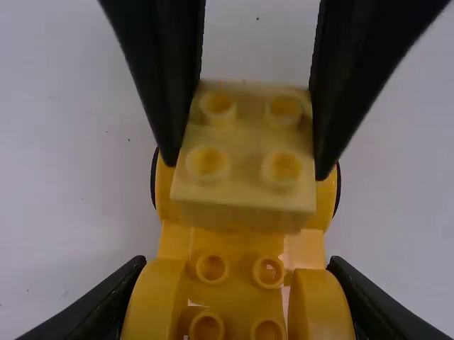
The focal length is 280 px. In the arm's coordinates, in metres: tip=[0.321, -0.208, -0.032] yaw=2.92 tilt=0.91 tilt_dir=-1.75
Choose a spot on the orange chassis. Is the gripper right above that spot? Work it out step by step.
Orange chassis: at (240, 282)
Spot straight below the gripper: (234, 273)
Gap right in the picture ≈ 0.003 m
Gap up in the picture ≈ -0.004 m
Picture right, in the arm's axes = (cos(yaw), sin(yaw)) = (cos(2.92), sin(2.92)) = (-0.976, 0.220)
Picture up, in the arm's axes = (-sin(yaw), cos(yaw)) = (-0.220, -0.976)
Move = gap right × picture right + gap up × picture up = 0.003 × (-0.976, 0.220) + (-0.004) × (-0.220, -0.976) = (-0.002, 0.005) m
New position = tip + move = (0.321, -0.208) + (-0.002, 0.005) = (0.319, -0.203) m
Distance to move = √((-0.002)² + 0.005²) = 0.005 m
Lined up (within 0.02 m)? 0.005 < 0.02, so yes
